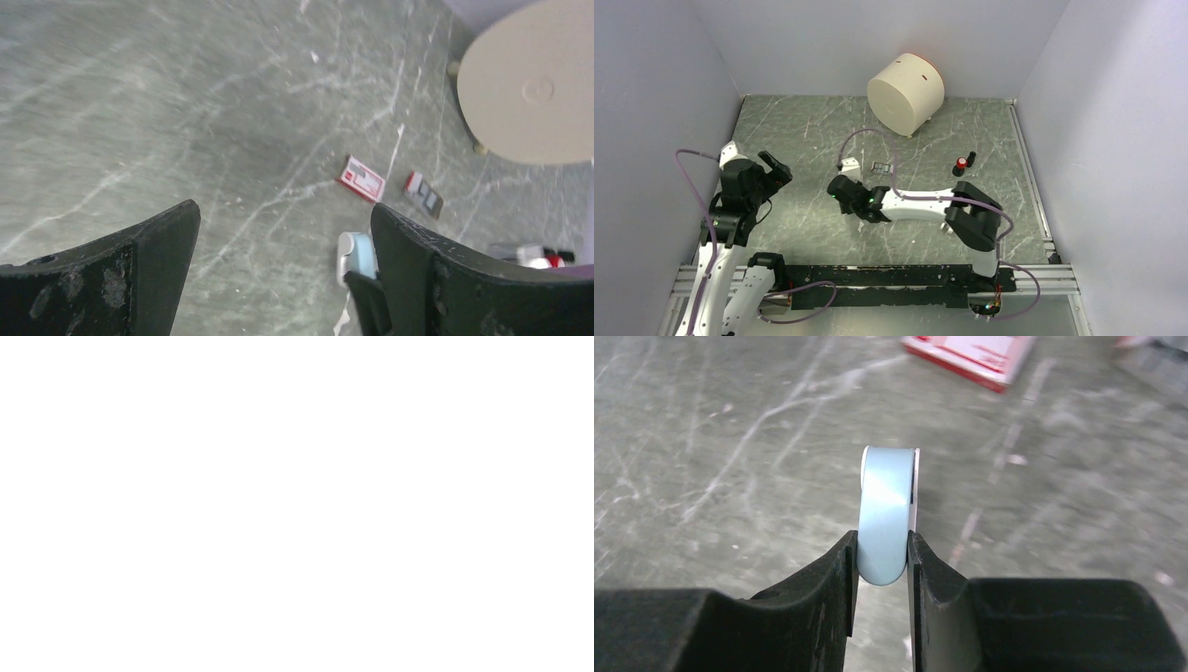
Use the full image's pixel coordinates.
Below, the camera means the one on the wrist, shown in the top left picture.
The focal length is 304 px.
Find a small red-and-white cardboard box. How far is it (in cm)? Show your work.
Position in the image: (363, 179)
Edges: (354, 192), (369, 169)
Size in the image = √((369 - 354)² + (192 - 169)²) = 27 px
Actual size ≈ 3.9 cm
Depth = focal length · actual size / size in the image = 304 · 3.9 / 27 = 43.9 cm
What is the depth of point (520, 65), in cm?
42.9
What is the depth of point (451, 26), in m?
0.562
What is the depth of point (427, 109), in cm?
51.0
